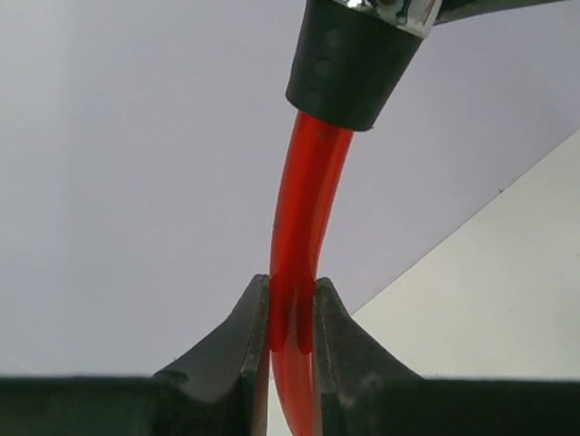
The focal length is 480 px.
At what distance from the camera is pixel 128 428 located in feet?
0.10

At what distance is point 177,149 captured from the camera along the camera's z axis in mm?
529

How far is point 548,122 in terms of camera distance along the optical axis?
55.1 centimetres

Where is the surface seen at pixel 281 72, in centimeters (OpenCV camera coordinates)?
(-0.9, -15.4, 50.7)

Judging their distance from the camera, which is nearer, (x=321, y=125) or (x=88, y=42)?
(x=321, y=125)

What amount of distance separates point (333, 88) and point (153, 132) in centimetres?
46.5

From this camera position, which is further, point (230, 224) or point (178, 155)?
point (230, 224)

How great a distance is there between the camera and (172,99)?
508mm

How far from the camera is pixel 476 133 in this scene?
0.55m

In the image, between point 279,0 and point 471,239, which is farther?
point 471,239

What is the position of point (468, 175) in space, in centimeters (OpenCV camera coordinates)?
(21.6, -5.2, 56.9)

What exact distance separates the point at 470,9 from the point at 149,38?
18.04 inches

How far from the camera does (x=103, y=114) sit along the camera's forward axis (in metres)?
0.51

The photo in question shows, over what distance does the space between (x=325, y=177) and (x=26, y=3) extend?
1.603 ft

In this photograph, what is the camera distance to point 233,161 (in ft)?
1.77

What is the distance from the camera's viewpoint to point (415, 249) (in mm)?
602

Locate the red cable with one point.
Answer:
(291, 293)

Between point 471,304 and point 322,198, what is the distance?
16.94 inches
